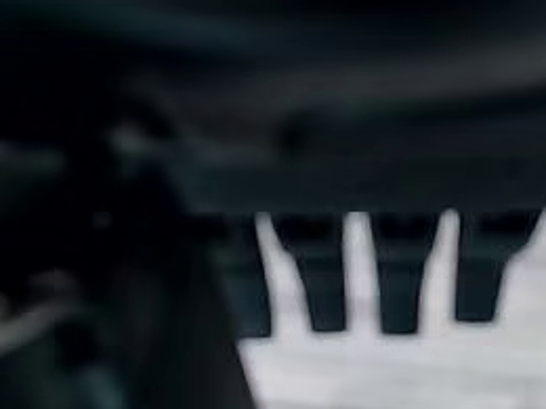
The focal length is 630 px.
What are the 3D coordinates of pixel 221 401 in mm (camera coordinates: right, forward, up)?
(-7, 83, -26)

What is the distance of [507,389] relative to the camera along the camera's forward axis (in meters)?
0.59

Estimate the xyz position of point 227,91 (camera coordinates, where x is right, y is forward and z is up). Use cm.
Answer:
(-0.4, 6.2, 1.0)

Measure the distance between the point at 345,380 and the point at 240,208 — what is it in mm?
601

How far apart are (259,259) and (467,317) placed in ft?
0.16

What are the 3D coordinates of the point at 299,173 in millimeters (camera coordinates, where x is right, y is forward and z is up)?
(3, 73, 3)

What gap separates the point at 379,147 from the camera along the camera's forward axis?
0.07 metres

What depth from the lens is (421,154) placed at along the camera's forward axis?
0.224 feet

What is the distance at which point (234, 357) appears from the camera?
0.09 m

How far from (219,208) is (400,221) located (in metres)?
0.04

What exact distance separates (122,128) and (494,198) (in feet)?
0.14

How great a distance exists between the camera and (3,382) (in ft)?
0.23

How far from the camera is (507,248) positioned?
111 millimetres

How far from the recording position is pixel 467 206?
76 mm

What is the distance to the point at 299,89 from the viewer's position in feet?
0.20

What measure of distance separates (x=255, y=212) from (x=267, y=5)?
0.03 m

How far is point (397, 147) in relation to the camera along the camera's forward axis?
68 mm
